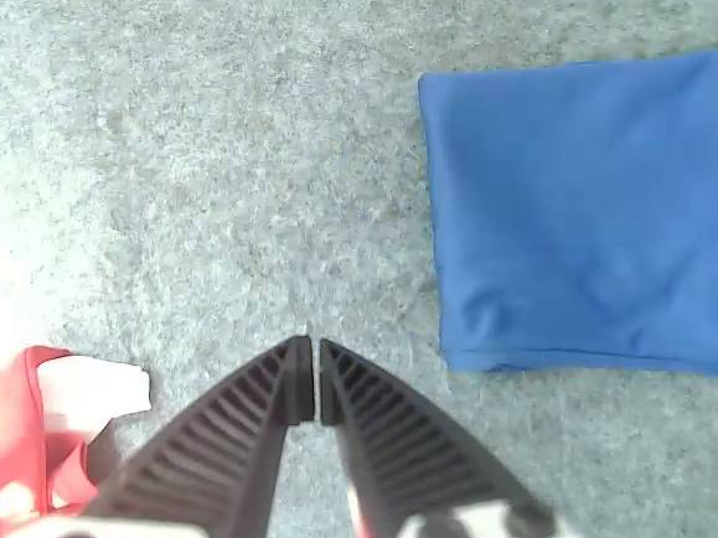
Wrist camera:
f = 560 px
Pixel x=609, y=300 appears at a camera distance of 27.0 cm.
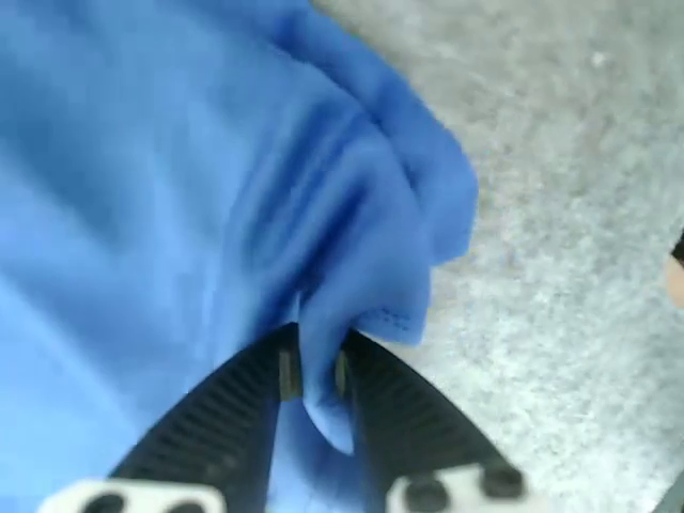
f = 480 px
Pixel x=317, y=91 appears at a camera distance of 10.9 cm.
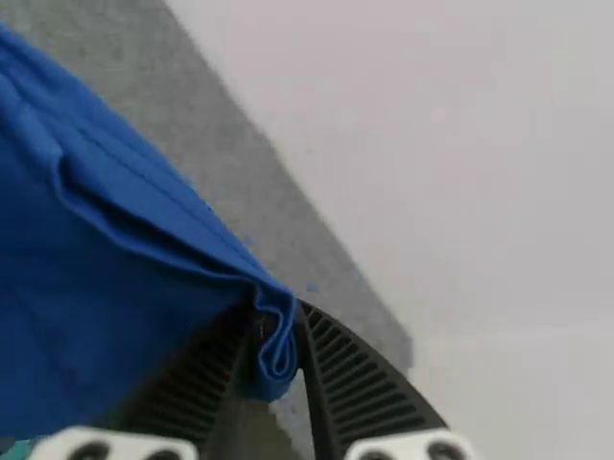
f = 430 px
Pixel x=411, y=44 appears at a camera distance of 41.1 cm.
